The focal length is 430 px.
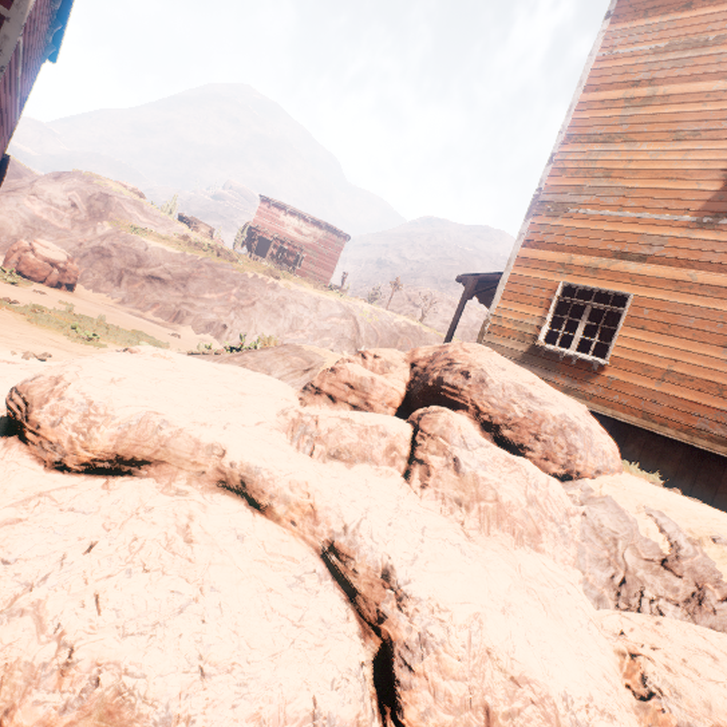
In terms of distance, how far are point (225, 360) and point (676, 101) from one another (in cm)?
1067

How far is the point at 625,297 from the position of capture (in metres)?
8.68

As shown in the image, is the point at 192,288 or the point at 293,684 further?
the point at 192,288

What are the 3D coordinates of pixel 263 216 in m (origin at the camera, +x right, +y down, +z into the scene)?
(-10.58, -15.57, 44.16)

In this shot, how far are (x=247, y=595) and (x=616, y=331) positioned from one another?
338 inches

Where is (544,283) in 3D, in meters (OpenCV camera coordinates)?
(4.04, -1.83, 9.60)

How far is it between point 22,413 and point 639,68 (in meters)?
12.8

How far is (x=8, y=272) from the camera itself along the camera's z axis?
18828 millimetres

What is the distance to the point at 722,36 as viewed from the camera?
28.2 ft

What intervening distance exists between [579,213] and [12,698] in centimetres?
1097

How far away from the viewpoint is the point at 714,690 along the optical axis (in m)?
2.44

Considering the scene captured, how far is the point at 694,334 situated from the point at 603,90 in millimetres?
6155

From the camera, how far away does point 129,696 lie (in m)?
1.72

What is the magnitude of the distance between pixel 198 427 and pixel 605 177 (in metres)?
10.1

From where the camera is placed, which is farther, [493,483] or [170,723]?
[493,483]

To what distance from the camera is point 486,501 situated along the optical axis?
3.55m

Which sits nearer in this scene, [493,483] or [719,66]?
[493,483]

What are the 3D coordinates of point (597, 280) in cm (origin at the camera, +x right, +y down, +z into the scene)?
(490, -176, 897)

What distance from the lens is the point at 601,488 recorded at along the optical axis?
424cm

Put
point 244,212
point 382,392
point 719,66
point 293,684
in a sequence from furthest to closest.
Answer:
point 244,212
point 719,66
point 382,392
point 293,684

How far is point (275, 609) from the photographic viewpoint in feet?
7.65

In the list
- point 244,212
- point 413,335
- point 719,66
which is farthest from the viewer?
point 244,212

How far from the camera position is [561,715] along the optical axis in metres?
2.24
